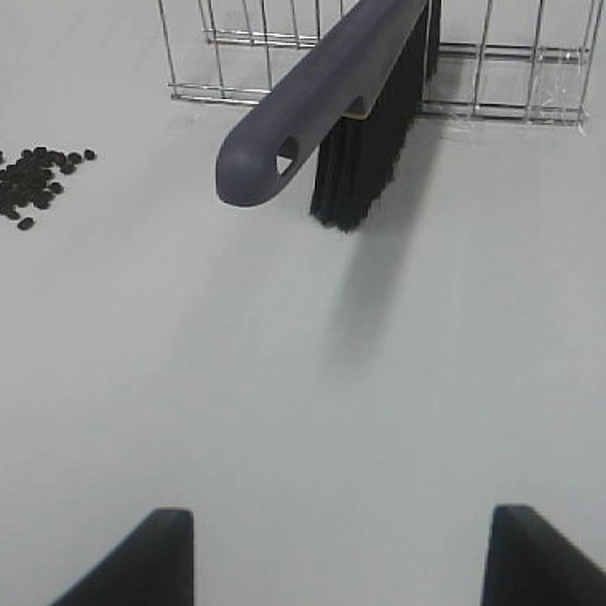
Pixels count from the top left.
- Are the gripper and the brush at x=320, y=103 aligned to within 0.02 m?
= No
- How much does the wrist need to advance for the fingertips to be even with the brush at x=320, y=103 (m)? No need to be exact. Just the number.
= 0.27
